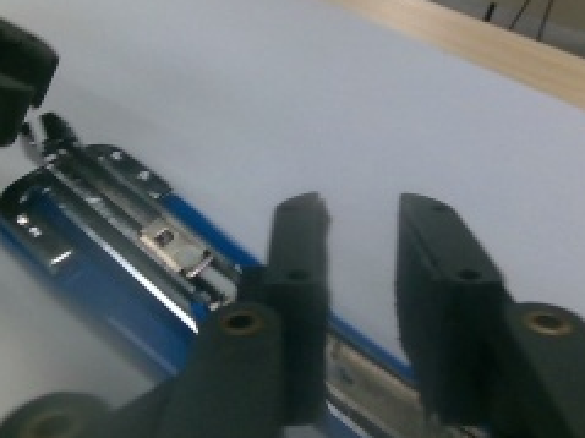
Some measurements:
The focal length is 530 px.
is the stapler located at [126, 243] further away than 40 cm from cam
no
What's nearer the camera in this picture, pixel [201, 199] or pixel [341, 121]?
pixel [201, 199]
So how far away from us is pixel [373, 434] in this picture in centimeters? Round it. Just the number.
13
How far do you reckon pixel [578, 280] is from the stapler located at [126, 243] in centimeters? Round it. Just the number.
17
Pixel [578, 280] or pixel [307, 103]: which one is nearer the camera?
pixel [578, 280]
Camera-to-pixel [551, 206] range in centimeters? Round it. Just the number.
23
